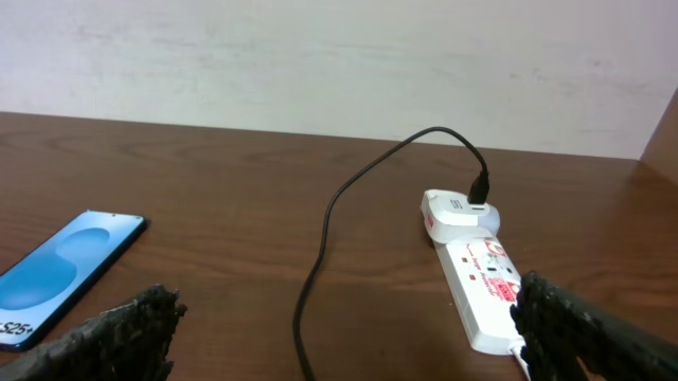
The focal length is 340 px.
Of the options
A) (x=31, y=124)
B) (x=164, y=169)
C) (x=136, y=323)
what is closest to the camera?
(x=136, y=323)

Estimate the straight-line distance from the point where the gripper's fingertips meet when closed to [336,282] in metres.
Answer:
0.229

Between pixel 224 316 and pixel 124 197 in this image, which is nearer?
pixel 224 316

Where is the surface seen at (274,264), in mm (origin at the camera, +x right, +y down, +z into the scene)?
(-59, 72, 331)

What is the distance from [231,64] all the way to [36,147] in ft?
1.020

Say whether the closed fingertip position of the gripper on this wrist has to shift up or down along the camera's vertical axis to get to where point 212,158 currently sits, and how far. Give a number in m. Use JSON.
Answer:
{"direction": "up", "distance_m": 0.080}

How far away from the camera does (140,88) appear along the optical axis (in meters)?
0.572

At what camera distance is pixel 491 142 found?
0.594 metres

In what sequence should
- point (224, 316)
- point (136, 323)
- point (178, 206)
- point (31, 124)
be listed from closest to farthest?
point (136, 323) < point (224, 316) < point (178, 206) < point (31, 124)

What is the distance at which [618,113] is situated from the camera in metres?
0.562

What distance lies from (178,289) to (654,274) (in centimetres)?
46.6

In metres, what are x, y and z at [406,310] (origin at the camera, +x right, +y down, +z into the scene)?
(0.060, 0.104, 0.294)

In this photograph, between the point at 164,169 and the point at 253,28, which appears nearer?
the point at 164,169

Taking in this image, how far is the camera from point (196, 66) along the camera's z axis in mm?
550

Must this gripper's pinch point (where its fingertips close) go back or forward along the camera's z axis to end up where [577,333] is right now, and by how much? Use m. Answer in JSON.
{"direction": "back", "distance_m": 0.024}

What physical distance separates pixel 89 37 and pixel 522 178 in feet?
2.304

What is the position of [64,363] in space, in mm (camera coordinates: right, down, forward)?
(-49, 31, 61)

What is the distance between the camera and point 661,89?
540 mm

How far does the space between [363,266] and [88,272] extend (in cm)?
24.5

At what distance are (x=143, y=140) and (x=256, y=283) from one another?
367mm

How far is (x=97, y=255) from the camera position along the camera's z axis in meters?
0.311

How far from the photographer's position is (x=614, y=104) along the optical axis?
1.818ft

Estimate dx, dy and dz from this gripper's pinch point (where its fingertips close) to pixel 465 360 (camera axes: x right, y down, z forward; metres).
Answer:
(0.098, 0.095, 0.163)

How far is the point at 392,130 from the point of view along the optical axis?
23.29 inches

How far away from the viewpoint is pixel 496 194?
0.466 metres

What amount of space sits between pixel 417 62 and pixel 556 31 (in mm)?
205

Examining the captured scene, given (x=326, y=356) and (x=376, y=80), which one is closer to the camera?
(x=326, y=356)
